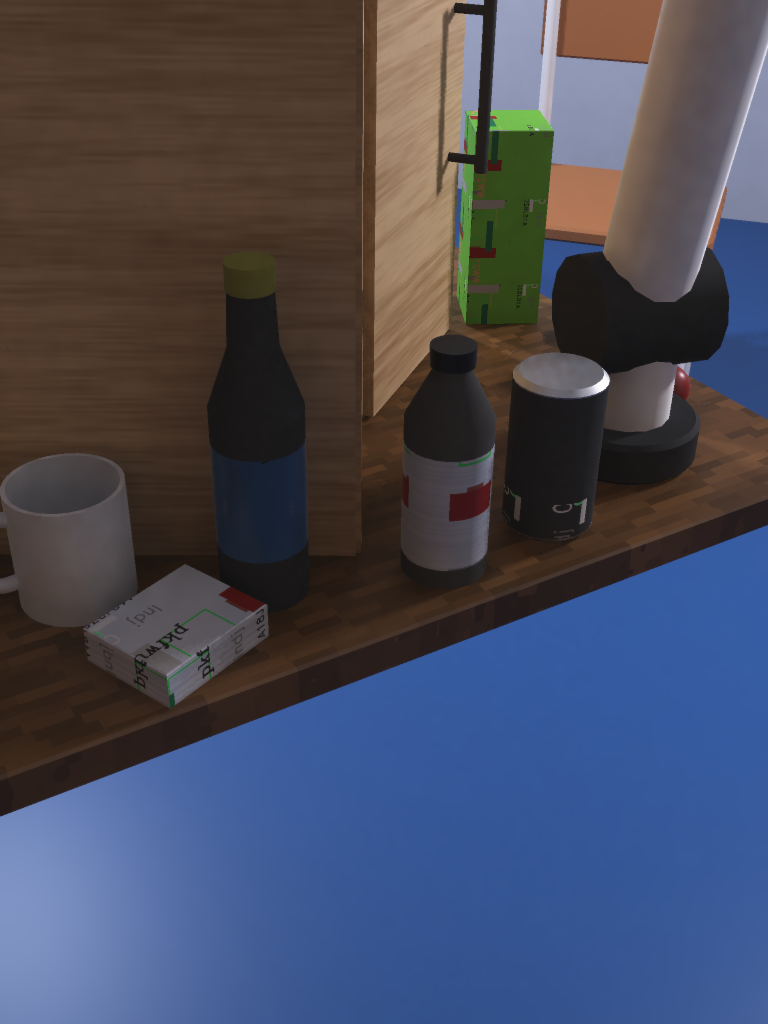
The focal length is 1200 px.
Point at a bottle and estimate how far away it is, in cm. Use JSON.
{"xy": [258, 445], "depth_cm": 72.1}
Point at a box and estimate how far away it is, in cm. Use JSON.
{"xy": [176, 634], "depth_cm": 72.7}
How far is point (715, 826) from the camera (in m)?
1.652
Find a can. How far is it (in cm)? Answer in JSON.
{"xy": [554, 445], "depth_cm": 81.7}
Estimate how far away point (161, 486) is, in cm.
81.4
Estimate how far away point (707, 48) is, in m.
0.740
